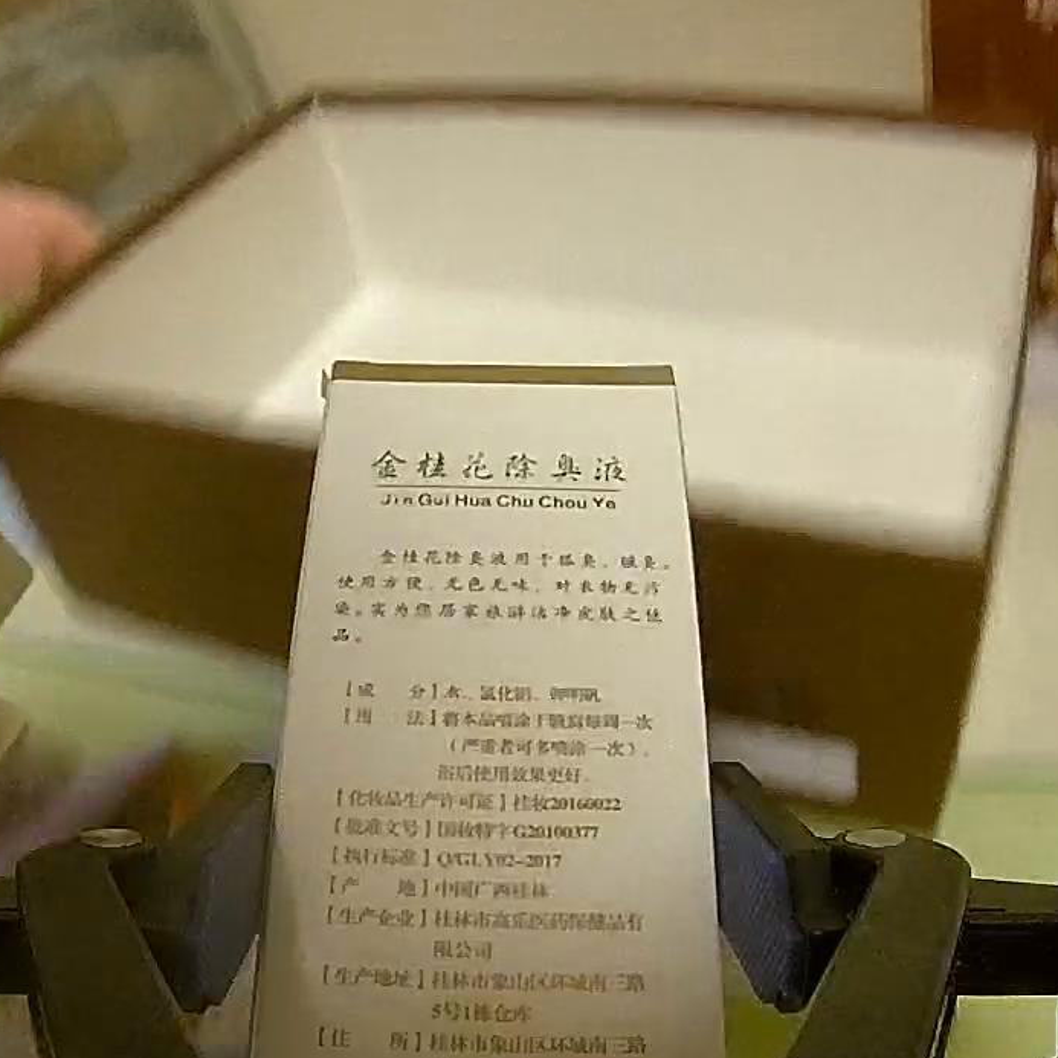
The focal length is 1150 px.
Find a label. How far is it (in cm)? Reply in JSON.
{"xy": [489, 893], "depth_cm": 11.9}
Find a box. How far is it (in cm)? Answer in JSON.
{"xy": [828, 272], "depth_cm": 46.8}
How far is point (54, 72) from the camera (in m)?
0.648
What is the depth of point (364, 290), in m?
0.594
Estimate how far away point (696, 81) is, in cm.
67.4
